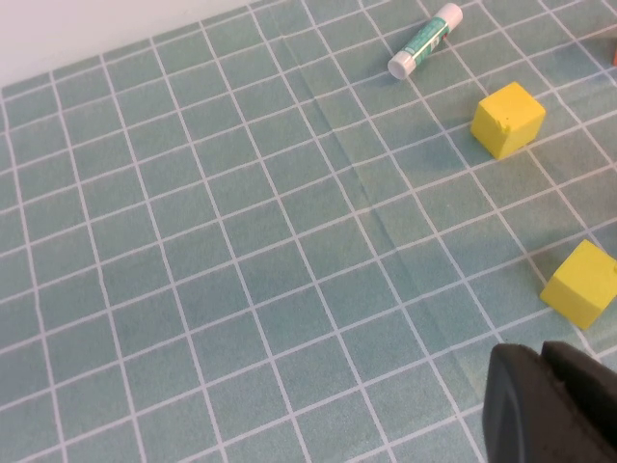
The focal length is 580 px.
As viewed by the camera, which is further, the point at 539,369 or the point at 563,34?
the point at 563,34

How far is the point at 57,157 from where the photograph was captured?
1.647 ft

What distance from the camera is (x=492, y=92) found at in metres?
0.493

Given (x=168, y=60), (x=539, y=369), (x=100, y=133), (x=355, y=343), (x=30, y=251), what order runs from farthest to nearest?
(x=168, y=60) > (x=100, y=133) > (x=30, y=251) > (x=355, y=343) > (x=539, y=369)

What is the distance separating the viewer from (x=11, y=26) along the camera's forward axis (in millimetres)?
503

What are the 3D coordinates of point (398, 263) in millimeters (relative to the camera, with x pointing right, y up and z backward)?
(64, -19, -422)

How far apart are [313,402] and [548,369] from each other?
0.295 m

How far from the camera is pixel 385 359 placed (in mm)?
390

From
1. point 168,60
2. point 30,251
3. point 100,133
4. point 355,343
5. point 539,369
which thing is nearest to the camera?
point 539,369

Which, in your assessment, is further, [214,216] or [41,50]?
[41,50]

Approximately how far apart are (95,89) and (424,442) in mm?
410

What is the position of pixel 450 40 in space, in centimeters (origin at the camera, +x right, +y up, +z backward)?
(12.5, 17.6, -52.6)

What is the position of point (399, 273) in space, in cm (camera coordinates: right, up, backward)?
(6.4, -2.5, -41.9)

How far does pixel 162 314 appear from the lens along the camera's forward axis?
42.1 cm

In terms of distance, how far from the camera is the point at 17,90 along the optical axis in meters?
0.544

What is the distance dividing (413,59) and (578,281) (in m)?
0.234

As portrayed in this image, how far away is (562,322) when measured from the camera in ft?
1.283

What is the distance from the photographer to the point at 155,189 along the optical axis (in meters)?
0.476

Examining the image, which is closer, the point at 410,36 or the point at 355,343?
the point at 355,343

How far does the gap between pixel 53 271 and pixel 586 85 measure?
450 mm

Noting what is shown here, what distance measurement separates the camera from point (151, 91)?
0.530 metres

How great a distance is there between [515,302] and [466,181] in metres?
0.102

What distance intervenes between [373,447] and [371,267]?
123 mm
